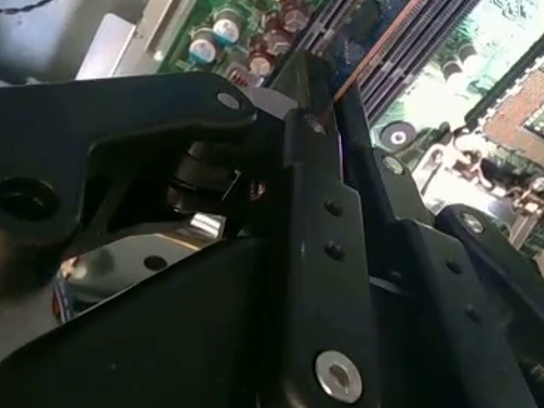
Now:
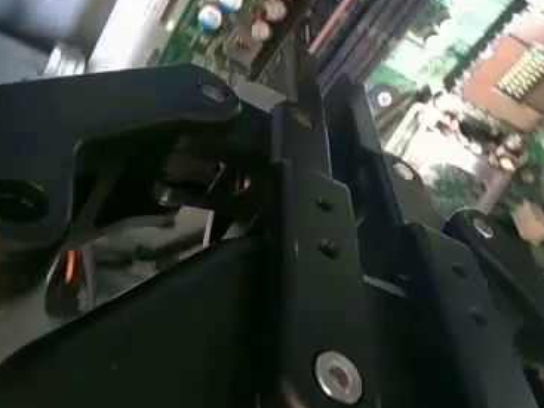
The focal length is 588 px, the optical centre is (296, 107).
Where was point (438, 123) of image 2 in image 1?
[457, 163]
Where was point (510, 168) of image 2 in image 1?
[536, 211]
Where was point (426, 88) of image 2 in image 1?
[444, 125]
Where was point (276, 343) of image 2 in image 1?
on the gripper
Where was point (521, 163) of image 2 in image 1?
out of view
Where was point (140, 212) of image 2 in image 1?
on the gripper
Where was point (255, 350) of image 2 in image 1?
on the gripper
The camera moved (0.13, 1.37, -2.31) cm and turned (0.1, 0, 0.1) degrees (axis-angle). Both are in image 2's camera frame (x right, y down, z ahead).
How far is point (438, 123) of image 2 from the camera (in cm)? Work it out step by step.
Same point in image 1: (457, 163)
Lens distortion: small
Corrected for the turn = (457, 163) rotated by (-0.1, 0, -0.1) degrees = (457, 164)
Parallax in y = 164 - 123 = 41 px
Pixels from centre = 164 - 107 = 57 px
Depth = (focal length * move down - pixels from centre * move ahead) / parallax = (588 * 1.37 - 57 * (-2.31)) / 41 = (805.56 - (-131.67)) / 41 = 937.23 / 41 = 22.9 cm
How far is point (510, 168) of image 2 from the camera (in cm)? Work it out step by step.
Same point in image 1: (536, 211)
Lens distortion: small
Corrected for the turn = (536, 211) rotated by (-0.1, 0, -0.1) degrees = (536, 212)
Parallax in y = 212 - 168 = 44 px
Pixels from centre = 212 - 107 = 105 px
Depth = (focal length * move down - pixels from centre * move ahead) / parallax = (588 * 1.37 - 105 * (-2.31)) / 44 = (805.56 - (-242.55)) / 44 = 1048.11 / 44 = 23.8 cm
